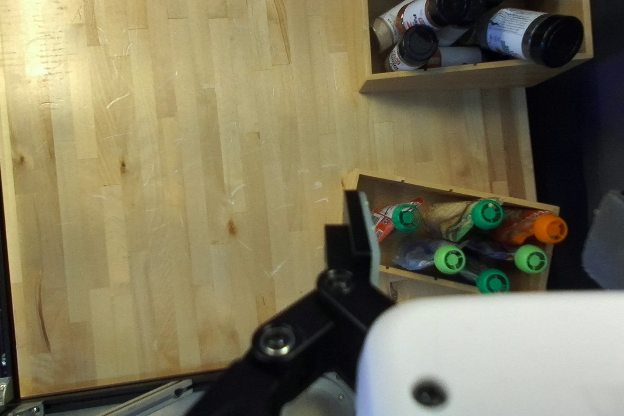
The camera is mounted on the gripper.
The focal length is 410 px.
Question: left or right: which way does the orange cap at (550, 227) go to reach the wooden box at (388, 188)?
(a) left
(b) right
Answer: a

Question: What horizontal direction, left or right, takes the bottle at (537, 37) to the wooden box at (388, 188) in this picture?
(a) left
(b) right
Answer: a

Question: Is the orange cap at (550, 227) located up or down from the bottle, as seen in the picture?
(a) up
(b) down
Answer: b

Question: Does the wooden box at (388, 188) need to move down or up in the image so that it reaches the bottle?
(a) down
(b) up
Answer: b

Question: Is the orange cap at (550, 227) narrow enough for fingers limited to a 0.8 in opening?
(a) Yes
(b) No
Answer: b

